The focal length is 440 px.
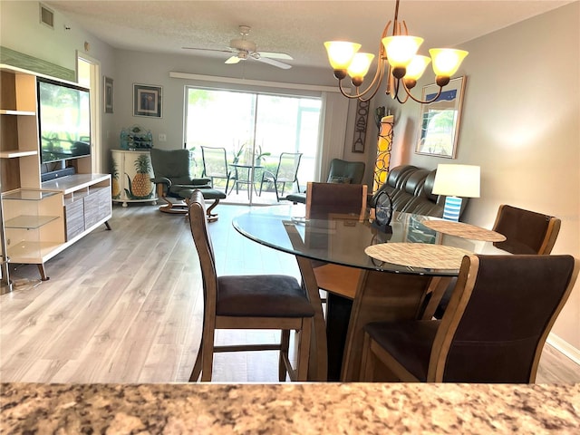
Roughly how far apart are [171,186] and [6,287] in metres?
2.96

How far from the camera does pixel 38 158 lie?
11.7 ft

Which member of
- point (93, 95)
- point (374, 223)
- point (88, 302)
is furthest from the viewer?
point (93, 95)

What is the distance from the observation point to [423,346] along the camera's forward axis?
154 cm

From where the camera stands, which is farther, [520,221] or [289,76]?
[289,76]

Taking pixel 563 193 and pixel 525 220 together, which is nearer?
pixel 525 220

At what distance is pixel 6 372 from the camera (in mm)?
2133

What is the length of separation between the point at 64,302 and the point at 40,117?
1.63 meters

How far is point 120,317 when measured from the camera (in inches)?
110

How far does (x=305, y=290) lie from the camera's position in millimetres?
2025

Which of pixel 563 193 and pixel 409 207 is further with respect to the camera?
pixel 409 207

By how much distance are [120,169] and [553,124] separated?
5.36 metres

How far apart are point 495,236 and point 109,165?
5687 mm

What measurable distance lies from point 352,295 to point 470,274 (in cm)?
79

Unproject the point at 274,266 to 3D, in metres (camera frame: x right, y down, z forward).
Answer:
(-0.15, 0.46, 4.07)

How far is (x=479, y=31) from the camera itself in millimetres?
3973

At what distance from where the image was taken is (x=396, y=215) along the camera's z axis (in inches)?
116

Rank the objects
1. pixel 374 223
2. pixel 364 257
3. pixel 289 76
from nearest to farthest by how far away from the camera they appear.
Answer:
1. pixel 364 257
2. pixel 374 223
3. pixel 289 76

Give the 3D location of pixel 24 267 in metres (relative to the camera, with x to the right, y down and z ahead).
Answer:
(-2.18, 0.41, 3.59)

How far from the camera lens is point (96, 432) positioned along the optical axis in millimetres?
520

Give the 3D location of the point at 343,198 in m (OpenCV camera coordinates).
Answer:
(0.39, -0.14, 3.19)

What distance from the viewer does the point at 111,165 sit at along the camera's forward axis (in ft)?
21.0

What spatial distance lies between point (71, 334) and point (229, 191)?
16.4ft
